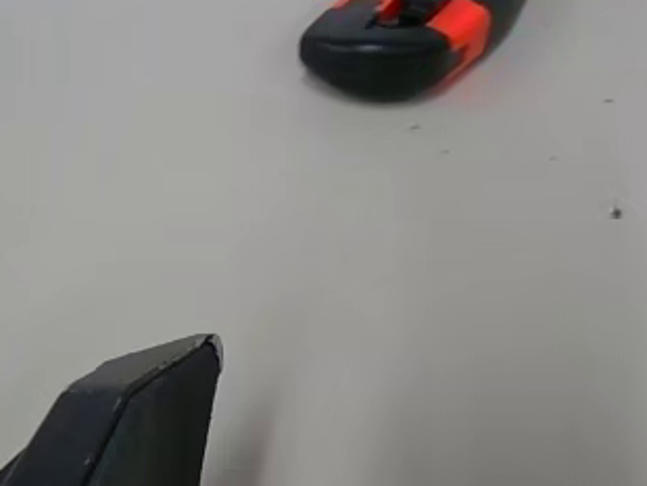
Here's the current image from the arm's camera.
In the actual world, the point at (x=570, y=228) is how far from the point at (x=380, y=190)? 4.2 cm
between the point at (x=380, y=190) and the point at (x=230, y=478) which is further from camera The point at (x=380, y=190)
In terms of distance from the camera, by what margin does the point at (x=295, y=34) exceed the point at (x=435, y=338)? 7.9 cm
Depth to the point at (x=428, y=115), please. 20.4 cm
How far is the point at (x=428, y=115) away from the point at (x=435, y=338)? 7.4 cm
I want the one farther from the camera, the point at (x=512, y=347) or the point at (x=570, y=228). The point at (x=570, y=228)
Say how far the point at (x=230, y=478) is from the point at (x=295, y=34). 13.7 cm
